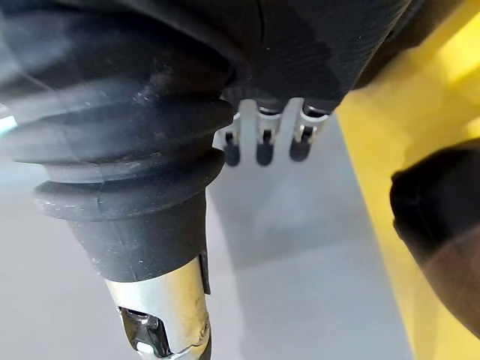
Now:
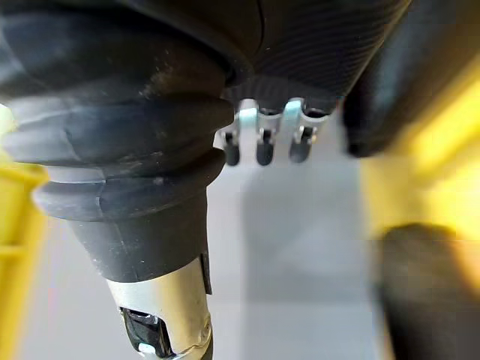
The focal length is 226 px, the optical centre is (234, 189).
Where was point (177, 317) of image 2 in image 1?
moved
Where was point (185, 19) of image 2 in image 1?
on the gripper
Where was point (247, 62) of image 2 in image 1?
on the gripper
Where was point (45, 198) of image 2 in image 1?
on the gripper
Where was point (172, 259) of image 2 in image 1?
on the gripper
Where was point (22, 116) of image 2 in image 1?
on the gripper
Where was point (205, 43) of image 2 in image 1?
on the gripper
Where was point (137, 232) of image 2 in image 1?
on the gripper
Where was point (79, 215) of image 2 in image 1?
on the gripper
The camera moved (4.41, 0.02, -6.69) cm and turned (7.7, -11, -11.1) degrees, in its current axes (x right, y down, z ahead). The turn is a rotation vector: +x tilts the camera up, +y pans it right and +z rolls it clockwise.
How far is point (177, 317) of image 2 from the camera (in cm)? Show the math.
Match in image 1: it moved, so can't triangulate
Depth ≈ 8.5 cm
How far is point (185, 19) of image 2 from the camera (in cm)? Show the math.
Match in image 1: it moves with the camera, so can't triangulate
Depth ≈ 3.9 cm
